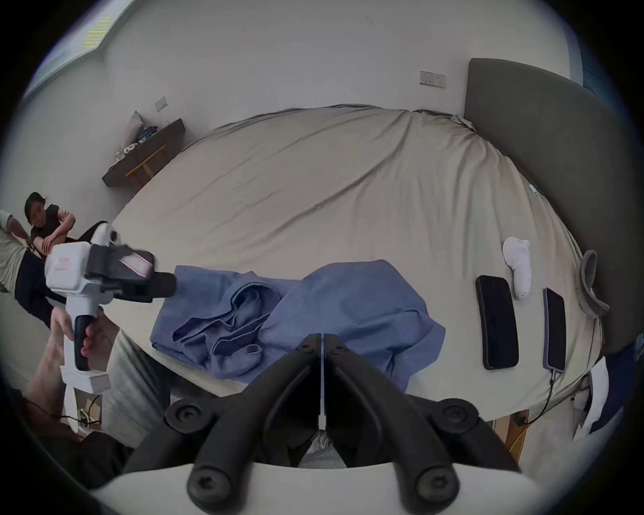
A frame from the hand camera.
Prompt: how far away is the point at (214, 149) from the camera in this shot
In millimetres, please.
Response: About 795 mm.

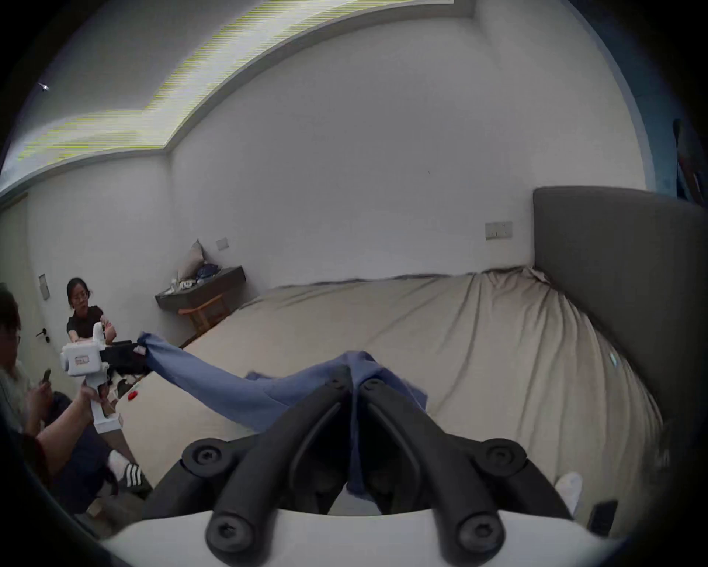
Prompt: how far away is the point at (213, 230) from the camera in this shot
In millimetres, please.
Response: About 1703 mm.

